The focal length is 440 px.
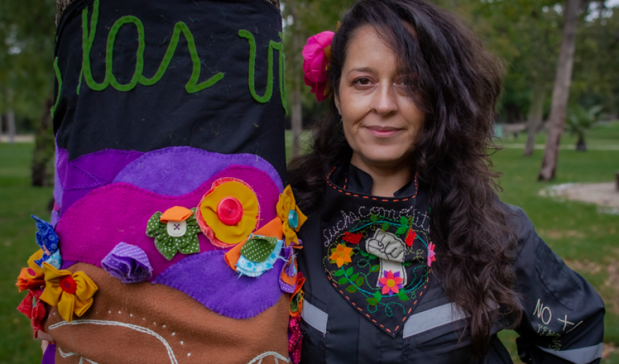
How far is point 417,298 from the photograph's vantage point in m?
1.51

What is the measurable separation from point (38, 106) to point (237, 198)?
1268 centimetres

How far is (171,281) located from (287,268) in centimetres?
39

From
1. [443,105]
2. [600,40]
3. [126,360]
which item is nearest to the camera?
[126,360]

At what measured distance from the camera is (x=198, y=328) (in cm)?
113

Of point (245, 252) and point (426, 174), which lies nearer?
point (245, 252)

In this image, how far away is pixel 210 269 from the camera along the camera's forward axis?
3.86 feet

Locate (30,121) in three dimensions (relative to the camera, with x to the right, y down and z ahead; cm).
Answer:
(-3344, -722, 5294)

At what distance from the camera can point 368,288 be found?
1.53 metres

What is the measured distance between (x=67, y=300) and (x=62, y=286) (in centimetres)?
4

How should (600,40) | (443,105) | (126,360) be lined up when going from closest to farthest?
(126,360) → (443,105) → (600,40)

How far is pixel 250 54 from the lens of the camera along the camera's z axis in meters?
1.30

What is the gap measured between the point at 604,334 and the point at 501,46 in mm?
9786

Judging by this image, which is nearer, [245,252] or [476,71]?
[245,252]

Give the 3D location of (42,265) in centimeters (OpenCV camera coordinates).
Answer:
(-66, 21, 110)

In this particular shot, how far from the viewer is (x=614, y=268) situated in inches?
203

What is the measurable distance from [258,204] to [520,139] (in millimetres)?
38001

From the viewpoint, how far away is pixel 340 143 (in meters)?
1.83

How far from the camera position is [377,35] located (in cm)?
149

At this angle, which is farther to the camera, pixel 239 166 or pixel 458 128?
pixel 458 128

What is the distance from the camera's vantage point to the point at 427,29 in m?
1.47

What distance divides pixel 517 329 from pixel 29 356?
3656 millimetres

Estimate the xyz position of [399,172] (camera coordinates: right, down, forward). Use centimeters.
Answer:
(34, -4, 165)
